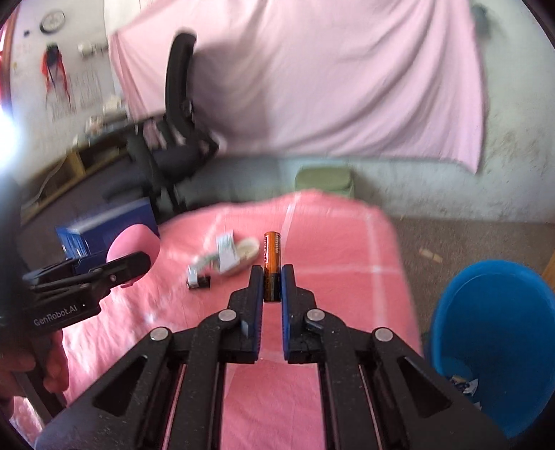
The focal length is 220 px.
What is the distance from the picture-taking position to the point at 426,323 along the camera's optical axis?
563mm

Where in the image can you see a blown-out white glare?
(0, 133)

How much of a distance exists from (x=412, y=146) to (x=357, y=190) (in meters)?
0.35

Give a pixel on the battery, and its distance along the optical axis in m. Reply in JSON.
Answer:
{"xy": [272, 271], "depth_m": 0.115}

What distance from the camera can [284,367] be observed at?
0.13 meters

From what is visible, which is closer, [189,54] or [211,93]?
[189,54]

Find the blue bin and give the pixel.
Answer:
(497, 333)

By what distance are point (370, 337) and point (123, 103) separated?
1532 mm

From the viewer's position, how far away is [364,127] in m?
0.80

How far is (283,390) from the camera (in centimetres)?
11.7

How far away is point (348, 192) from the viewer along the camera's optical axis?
803mm

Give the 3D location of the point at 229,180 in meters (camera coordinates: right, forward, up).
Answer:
(-0.270, 1.214, 0.251)

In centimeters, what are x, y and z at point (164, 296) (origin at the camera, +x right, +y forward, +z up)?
(-12.3, 21.0, -7.9)

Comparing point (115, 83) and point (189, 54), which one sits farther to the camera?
point (115, 83)

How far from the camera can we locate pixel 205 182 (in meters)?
1.27

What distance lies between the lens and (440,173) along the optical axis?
2.706ft

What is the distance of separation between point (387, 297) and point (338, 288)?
0.05m

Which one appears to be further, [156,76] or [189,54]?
[156,76]

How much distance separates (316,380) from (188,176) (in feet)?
2.90

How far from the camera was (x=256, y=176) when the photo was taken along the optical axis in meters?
1.15
